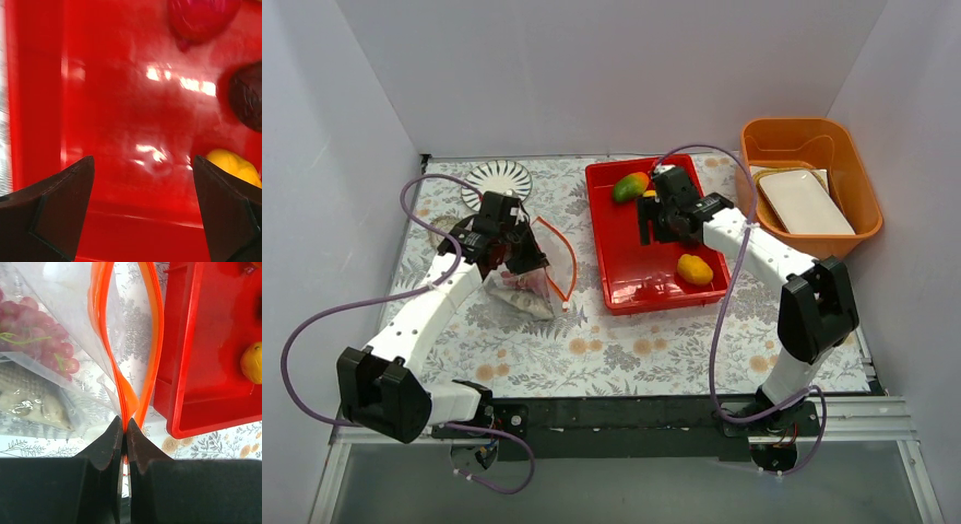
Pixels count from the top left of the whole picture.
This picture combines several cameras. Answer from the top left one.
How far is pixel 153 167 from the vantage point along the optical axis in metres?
0.27

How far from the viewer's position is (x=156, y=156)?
26.7cm

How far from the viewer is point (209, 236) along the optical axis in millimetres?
109

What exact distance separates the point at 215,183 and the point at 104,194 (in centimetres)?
21.4

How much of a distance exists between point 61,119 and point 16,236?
0.23 meters

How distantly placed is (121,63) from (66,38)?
71mm

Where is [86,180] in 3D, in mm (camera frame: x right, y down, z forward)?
(-27, 29, 130)

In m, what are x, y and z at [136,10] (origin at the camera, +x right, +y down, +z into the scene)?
(0.007, -0.135, 0.240)

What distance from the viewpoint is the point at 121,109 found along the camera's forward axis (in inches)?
10.39

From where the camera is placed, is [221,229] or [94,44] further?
[94,44]

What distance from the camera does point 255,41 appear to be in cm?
22.3

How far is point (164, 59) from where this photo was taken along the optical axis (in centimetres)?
24.4

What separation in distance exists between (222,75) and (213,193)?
0.17 m

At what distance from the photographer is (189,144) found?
0.841ft

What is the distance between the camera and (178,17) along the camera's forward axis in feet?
0.62

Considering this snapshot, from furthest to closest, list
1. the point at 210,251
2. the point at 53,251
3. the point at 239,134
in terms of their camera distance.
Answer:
1. the point at 239,134
2. the point at 210,251
3. the point at 53,251

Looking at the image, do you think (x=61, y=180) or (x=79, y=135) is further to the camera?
(x=79, y=135)

